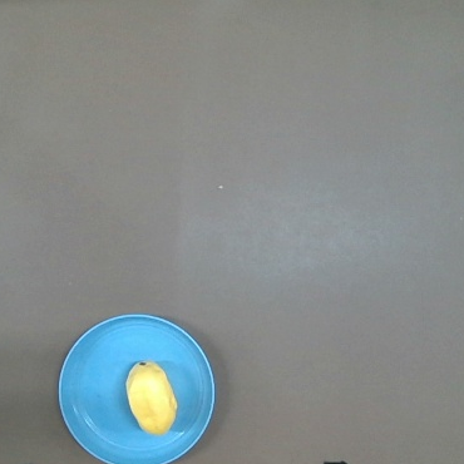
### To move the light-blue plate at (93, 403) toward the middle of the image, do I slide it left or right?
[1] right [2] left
1

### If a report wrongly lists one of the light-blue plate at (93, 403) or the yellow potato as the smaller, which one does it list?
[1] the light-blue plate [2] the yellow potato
1

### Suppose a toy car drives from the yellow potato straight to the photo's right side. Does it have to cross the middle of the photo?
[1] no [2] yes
2

